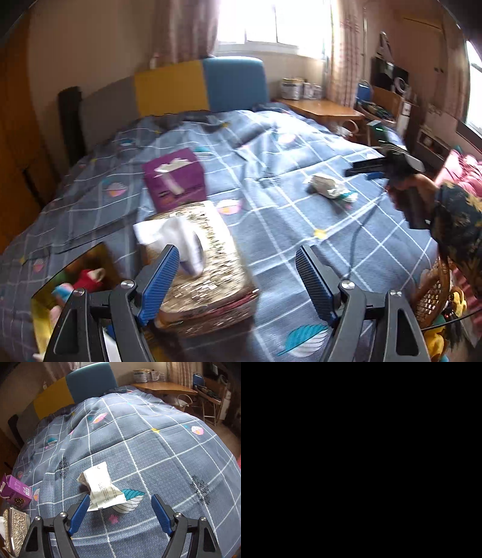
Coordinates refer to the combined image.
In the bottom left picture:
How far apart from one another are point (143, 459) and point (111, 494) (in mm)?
112

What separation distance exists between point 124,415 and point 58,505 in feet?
1.182

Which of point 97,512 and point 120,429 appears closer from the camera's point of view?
point 97,512

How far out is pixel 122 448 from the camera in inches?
10.30

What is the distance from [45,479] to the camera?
24.7 centimetres

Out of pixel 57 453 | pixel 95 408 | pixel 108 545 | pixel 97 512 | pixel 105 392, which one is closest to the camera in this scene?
pixel 108 545

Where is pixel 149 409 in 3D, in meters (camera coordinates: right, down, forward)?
(0.140, -0.245, 0.403)

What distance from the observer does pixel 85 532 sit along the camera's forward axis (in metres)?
0.150

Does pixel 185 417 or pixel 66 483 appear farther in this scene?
pixel 185 417

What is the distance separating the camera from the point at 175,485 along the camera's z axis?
173mm

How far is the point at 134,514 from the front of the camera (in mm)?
160

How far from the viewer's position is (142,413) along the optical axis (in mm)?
340

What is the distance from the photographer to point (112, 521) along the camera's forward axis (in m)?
0.159

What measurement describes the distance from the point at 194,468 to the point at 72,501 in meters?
0.309

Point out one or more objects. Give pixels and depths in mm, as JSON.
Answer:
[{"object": "crumpled white printed packet", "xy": [102, 489], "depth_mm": 173}, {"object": "grey-blue quilt", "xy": [152, 456], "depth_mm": 226}]

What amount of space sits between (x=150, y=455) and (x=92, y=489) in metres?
0.153

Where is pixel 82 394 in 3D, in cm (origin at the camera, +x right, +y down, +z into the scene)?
(-29.8, -53.6, 60.0)

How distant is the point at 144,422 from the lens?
0.292 m
